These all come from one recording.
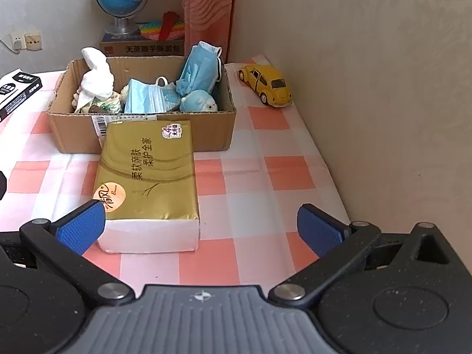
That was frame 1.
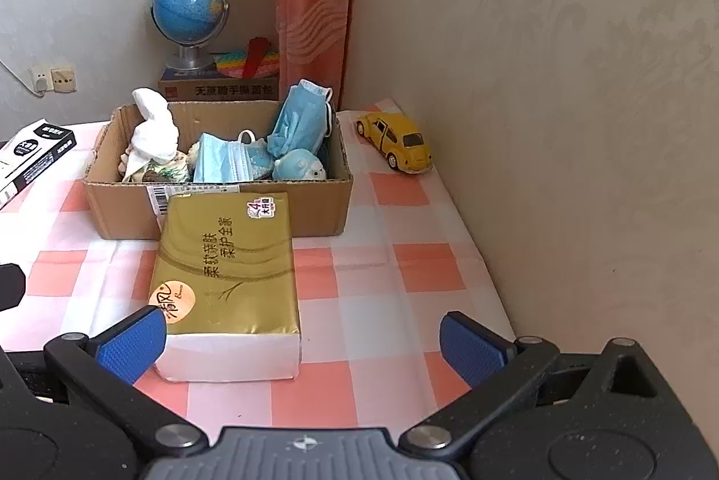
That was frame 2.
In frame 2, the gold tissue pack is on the left.
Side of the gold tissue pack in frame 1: left.
